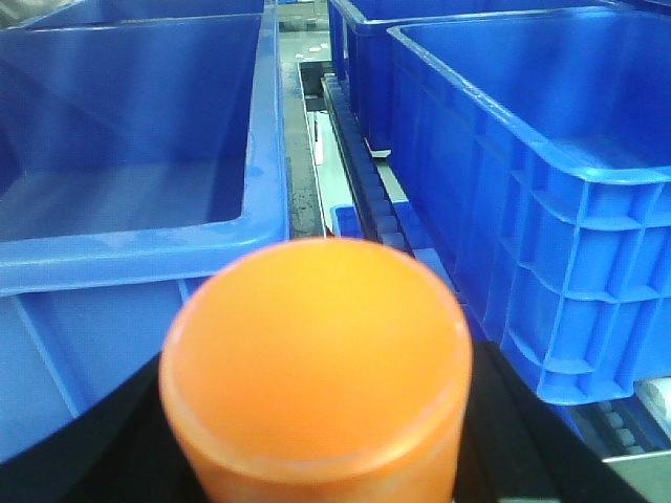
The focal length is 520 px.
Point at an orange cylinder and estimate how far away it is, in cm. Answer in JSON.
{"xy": [316, 346], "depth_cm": 7.7}
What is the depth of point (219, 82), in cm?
59.6
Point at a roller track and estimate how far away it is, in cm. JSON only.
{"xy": [362, 189], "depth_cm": 61.0}
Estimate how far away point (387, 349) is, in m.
0.076
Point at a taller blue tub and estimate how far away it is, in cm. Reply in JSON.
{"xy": [566, 210], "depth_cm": 25.1}
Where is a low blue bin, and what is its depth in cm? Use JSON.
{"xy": [136, 245], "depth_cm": 18.5}
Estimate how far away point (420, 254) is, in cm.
52.8
